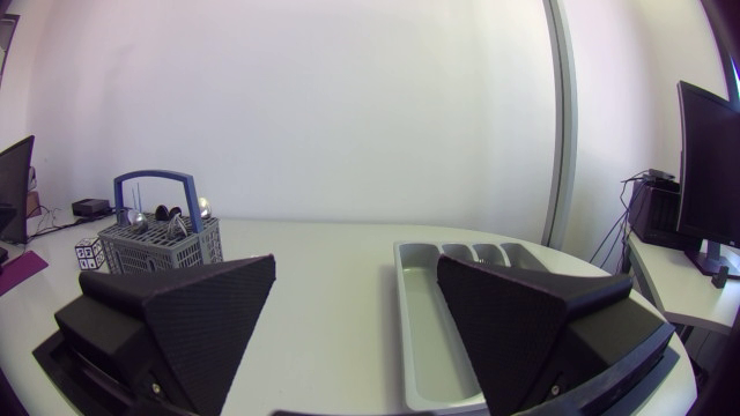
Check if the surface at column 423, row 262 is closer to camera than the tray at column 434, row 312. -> no
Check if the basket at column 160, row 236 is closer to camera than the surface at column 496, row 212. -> yes
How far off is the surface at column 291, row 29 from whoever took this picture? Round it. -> 70 cm
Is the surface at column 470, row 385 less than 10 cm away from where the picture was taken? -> no
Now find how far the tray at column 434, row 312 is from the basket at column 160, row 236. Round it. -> 43 cm
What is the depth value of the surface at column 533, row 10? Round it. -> 65 cm
